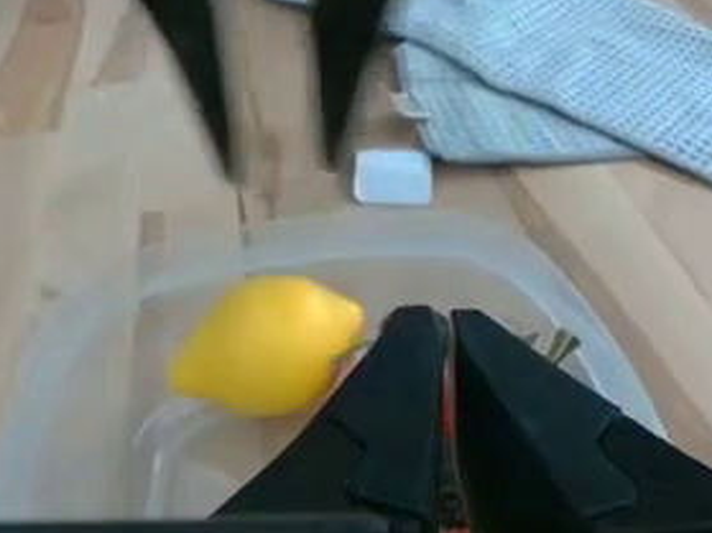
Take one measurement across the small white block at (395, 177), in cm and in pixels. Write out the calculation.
True size ≈ 3.6 cm
Opposite edges: (356, 177), (432, 177)
Apparent size = 432 - 356 = 76 px
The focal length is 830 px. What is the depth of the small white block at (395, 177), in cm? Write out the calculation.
Depth = focal length × true size / apparent size = 830 × 3.6 / 76 = 39.3 cm
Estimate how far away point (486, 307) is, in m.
0.32
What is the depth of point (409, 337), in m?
0.10
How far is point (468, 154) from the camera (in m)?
0.40
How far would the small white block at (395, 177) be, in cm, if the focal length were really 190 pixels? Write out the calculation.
Depth = focal length × true size / apparent size = 190 × 3.6 / 76 = 9.0 cm
